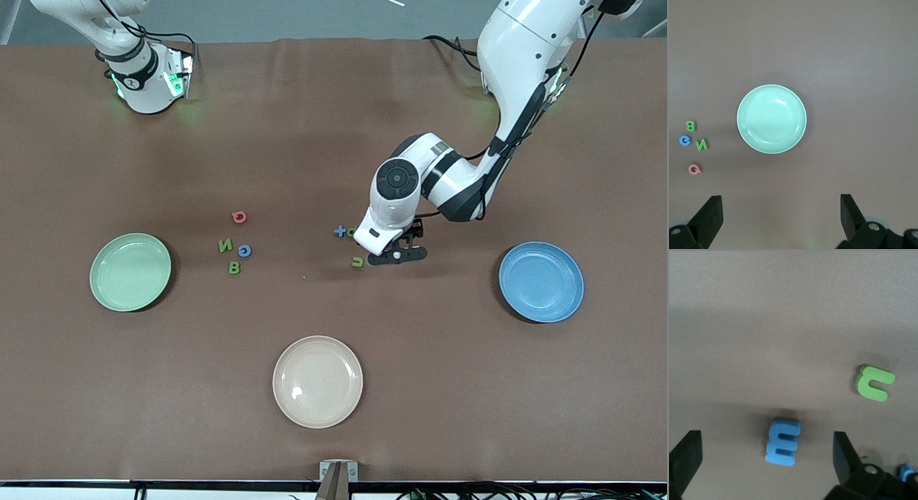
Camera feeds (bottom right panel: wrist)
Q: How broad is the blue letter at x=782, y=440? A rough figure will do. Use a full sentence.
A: From the image, the width of the blue letter at x=782, y=440 is estimated at 0.02 meters.
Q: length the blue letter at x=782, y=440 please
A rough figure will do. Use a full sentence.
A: The longest measurement of the blue letter at x=782, y=440 is around 0.04 meters.
